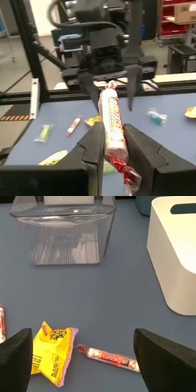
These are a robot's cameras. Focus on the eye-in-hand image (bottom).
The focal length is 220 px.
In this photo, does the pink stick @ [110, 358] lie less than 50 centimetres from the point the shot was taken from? yes
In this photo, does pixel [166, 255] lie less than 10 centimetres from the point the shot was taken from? no
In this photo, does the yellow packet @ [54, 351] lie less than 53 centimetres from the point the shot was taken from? yes
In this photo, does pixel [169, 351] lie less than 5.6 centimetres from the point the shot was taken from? no
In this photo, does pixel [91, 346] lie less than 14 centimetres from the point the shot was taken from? no
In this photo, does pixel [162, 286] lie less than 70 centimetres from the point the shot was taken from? yes
